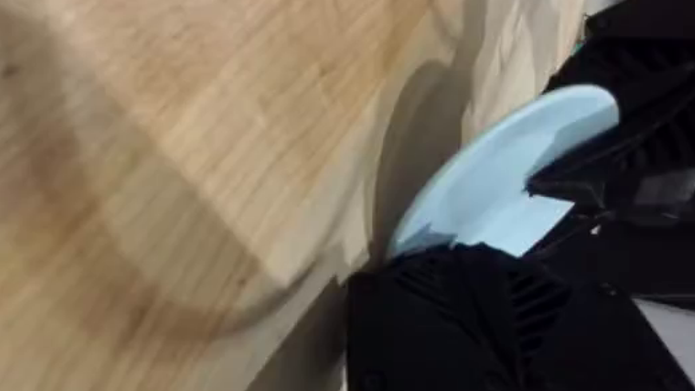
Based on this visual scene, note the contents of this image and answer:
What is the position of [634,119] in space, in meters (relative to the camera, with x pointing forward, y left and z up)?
(0.187, -0.107, 0.028)

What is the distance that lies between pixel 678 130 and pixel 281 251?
0.152 metres

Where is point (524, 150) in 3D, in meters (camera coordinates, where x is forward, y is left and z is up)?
(0.184, -0.066, 0.017)

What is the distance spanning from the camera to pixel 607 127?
190 millimetres

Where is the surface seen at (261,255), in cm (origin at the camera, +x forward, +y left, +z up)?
(11.6, 2.1, -1.4)

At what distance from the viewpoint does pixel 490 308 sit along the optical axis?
15.2cm

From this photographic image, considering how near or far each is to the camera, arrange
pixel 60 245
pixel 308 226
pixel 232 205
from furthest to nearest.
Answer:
1. pixel 308 226
2. pixel 232 205
3. pixel 60 245

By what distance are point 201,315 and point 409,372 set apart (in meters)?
0.057

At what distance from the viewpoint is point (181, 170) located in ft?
0.293

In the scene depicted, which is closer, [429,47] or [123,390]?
[123,390]

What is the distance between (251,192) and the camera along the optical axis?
10.8 cm

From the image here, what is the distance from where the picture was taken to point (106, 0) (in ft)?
0.234

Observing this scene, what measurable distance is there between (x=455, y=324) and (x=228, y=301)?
6.8 centimetres

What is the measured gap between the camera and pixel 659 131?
183mm

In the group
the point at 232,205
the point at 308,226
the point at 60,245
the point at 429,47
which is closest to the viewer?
the point at 60,245

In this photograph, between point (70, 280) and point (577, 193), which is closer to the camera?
point (70, 280)

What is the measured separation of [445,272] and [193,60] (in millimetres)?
112

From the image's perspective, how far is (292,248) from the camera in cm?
12.8

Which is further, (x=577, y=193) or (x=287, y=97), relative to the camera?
(x=577, y=193)

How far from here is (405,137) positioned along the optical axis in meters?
0.185

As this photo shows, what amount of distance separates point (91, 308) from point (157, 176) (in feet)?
0.080

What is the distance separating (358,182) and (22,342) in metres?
0.105

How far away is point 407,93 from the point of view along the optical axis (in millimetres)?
180
